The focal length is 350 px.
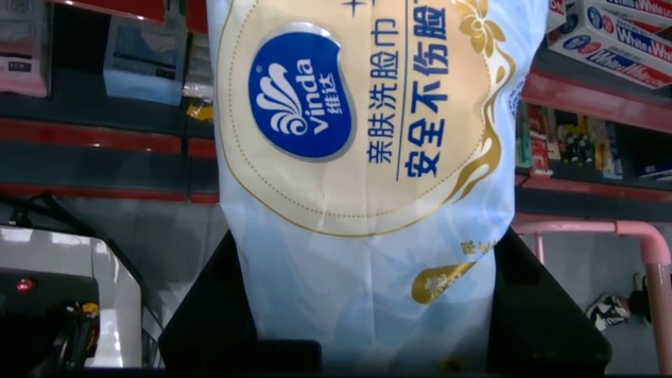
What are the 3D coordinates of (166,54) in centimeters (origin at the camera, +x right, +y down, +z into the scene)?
(-30.6, -24.1, 62.1)

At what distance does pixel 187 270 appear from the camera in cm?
110.2

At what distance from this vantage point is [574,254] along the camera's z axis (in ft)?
5.45

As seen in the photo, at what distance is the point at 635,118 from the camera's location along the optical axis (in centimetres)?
50.8

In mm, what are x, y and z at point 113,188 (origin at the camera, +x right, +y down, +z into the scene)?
(-624, -1, 963)

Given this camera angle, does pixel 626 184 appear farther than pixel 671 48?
Yes

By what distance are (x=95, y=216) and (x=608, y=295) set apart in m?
2.17

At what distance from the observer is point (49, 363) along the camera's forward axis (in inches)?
30.19

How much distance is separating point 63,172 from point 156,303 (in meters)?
0.46

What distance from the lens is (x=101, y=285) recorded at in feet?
2.64

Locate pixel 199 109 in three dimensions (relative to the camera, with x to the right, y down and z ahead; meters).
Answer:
(-0.263, -0.150, 0.663)

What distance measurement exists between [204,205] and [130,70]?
1.947 ft

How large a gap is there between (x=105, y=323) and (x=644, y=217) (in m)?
2.06

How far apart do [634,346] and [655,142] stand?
1.20m

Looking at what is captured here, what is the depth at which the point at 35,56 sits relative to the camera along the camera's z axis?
551 millimetres

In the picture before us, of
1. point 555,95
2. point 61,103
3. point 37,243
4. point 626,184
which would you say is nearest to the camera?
point 555,95

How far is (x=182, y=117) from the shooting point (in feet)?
2.15

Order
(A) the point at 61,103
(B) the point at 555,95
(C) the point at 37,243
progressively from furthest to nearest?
1. (C) the point at 37,243
2. (A) the point at 61,103
3. (B) the point at 555,95

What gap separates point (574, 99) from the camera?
1.476ft

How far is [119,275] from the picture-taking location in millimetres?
816

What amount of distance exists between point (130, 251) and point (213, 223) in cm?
25.3

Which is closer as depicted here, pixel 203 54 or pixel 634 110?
pixel 634 110
